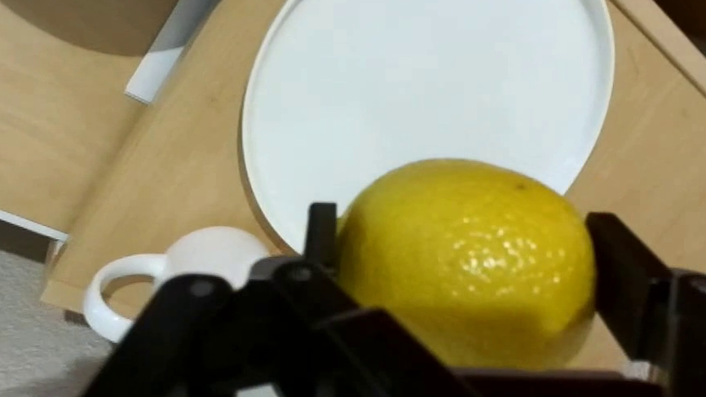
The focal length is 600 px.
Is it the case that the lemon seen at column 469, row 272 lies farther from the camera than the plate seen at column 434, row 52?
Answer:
No
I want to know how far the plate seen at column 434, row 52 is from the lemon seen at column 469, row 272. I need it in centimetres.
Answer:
About 27.3 centimetres, straight-line.
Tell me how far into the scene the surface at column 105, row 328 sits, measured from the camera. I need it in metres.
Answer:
0.315 metres, roughly.
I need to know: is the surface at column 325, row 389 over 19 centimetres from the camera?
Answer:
No
